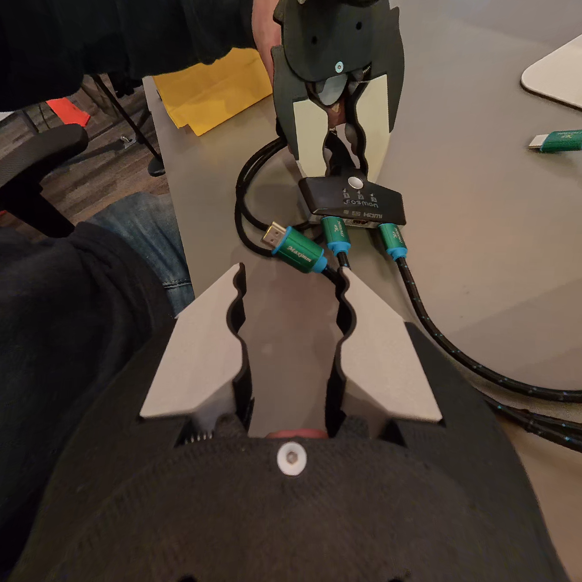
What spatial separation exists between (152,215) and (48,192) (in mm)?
2810

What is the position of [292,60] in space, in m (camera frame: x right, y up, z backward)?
(0.001, 0.160, -0.170)

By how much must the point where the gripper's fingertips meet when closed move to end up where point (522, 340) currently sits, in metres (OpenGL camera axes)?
(0.155, -0.048, -0.011)

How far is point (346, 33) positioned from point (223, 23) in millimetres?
119

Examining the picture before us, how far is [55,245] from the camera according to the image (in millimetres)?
273

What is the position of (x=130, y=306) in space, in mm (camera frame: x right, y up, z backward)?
(-177, -17, -269)

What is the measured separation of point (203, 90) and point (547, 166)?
425 millimetres

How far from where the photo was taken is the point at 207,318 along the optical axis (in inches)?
3.61

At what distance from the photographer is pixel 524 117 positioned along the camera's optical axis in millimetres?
239

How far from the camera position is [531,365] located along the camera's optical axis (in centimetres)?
15.7

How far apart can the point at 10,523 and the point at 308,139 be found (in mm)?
335

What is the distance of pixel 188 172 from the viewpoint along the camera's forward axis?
37.5cm

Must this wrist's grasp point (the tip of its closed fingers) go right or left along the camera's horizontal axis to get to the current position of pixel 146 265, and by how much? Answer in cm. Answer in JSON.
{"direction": "left", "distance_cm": 19.1}

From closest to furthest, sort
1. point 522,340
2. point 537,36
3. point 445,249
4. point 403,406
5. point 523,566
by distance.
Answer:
point 523,566 < point 403,406 < point 522,340 < point 445,249 < point 537,36

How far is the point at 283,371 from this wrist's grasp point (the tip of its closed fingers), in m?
0.096

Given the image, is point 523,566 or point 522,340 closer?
point 523,566

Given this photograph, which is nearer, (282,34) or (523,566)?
(523,566)

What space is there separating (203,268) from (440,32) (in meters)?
0.456

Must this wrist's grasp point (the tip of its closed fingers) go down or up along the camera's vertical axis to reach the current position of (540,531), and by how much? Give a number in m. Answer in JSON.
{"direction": "down", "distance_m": 0.058}

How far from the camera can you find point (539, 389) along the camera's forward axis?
14.4cm

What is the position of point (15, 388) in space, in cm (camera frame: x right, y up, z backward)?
(-18.5, -6.5, -16.4)

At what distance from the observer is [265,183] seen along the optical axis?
31.1cm

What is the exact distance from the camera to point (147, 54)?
245mm

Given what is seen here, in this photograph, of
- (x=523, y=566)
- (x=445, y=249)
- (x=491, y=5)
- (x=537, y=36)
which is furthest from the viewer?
(x=491, y=5)

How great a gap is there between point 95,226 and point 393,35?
0.421 m

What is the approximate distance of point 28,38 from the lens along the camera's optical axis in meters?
0.224

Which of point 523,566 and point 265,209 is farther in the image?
point 265,209
